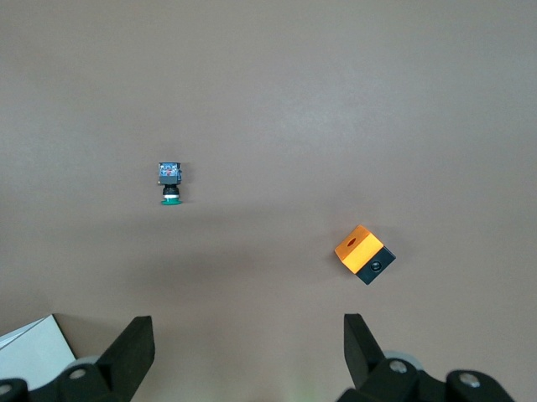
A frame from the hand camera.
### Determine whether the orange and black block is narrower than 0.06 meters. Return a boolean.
False

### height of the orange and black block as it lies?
0.075 meters

